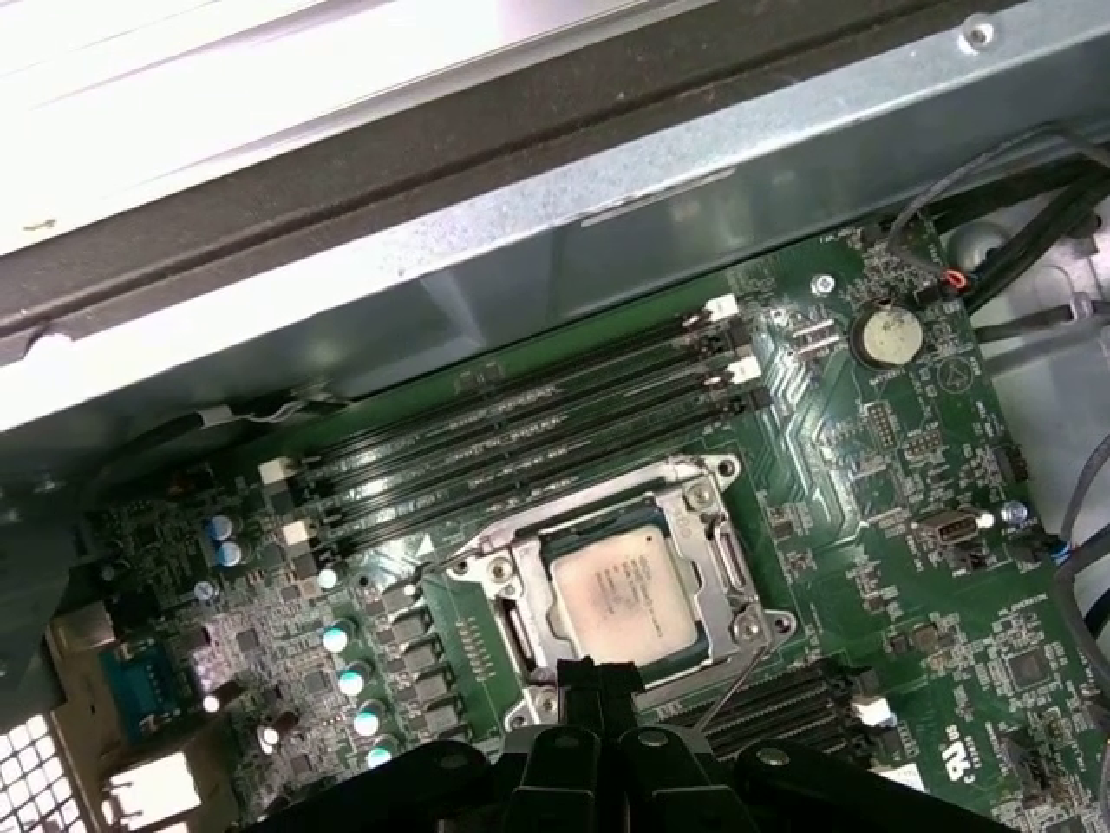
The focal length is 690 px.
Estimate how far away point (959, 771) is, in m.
0.23
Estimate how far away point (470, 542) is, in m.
0.23
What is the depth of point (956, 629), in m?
0.23
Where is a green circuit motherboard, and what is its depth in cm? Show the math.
Location: (810, 380)
Edges: (233, 755), (1032, 510)
Span in the image = √((1032 - 233)² + (755 - 510)²) = 836 px
True span ≈ 28.0 cm
Depth = focal length × true span / span in the image = 690 × 28.0 / 836 = 23.1 cm
